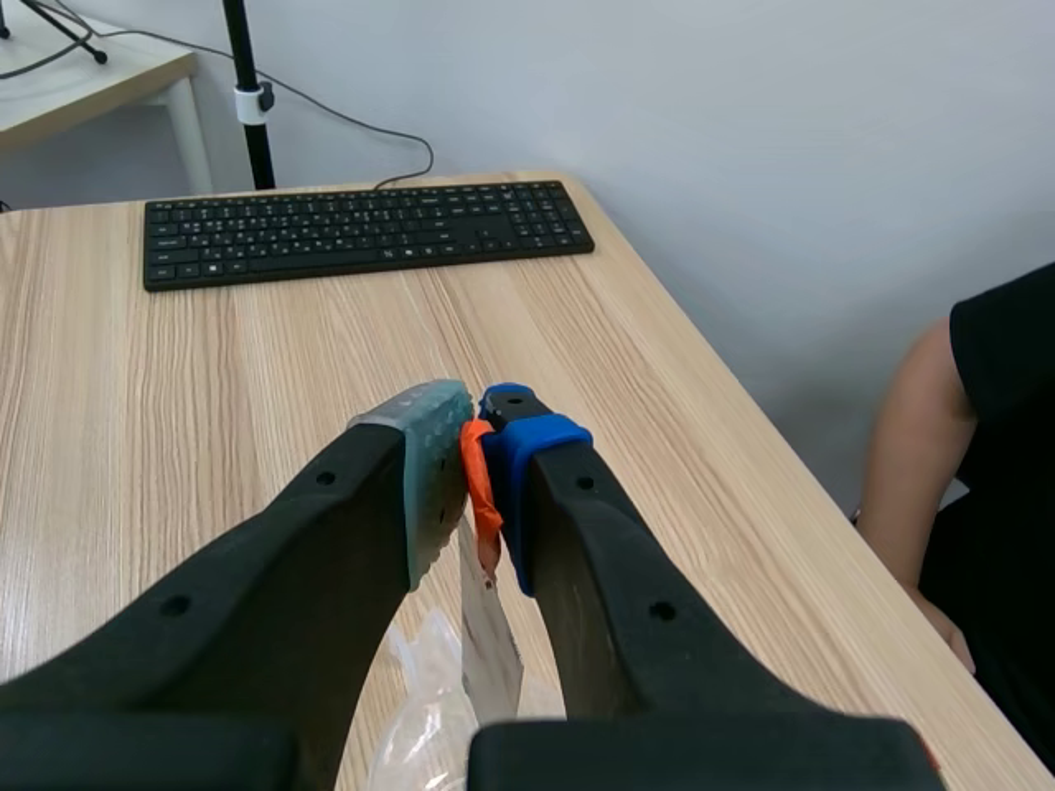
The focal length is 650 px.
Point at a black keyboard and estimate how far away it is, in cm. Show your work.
Position in the image: (314, 234)
Endpoints: (146, 247), (576, 210)
Apparent size = √((576 − 146)² + (247 − 210)²) = 432 px
Real size ≈ 41.1 cm
Depth = focal length × real size / apparent size = 650 × 41.1 / 432 = 61.8 cm
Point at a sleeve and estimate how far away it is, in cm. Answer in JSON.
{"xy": [1001, 328], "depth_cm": 54.1}
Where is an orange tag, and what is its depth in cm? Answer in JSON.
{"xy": [488, 519], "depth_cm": 10.6}
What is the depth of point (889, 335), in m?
0.77
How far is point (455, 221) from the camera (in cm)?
64.8
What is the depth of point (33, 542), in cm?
38.3
